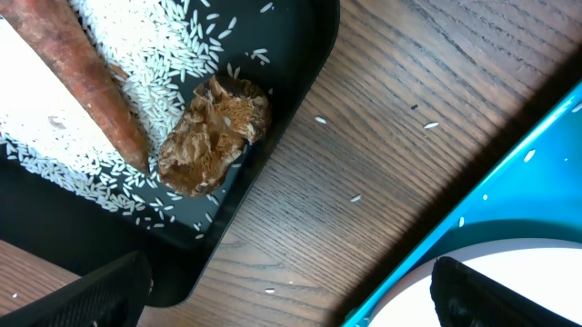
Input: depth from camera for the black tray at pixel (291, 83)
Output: The depth of the black tray at pixel (291, 83) is 14.7 cm.
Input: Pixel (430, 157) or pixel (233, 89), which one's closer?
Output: Between pixel (233, 89) and pixel (430, 157), the one that comes first in depth is pixel (233, 89).
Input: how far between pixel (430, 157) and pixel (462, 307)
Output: The segment joining pixel (430, 157) and pixel (462, 307) has a length of 9.1 cm.
